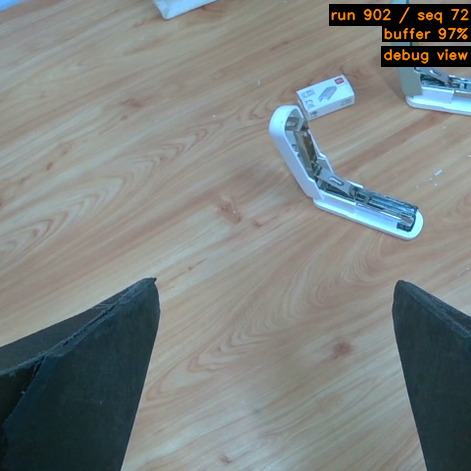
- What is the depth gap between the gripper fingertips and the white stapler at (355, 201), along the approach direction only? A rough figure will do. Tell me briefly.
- 19 cm or so.
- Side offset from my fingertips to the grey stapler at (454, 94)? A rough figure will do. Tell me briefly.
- From here, 18 cm right.
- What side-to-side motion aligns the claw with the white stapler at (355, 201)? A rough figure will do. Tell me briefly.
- Something like 7 cm right.
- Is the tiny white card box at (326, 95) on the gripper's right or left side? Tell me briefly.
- Going by the photo, right.
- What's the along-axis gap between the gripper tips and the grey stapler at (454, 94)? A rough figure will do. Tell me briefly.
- About 30 cm, forward only.
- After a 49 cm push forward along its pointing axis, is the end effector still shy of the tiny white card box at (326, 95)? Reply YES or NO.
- NO
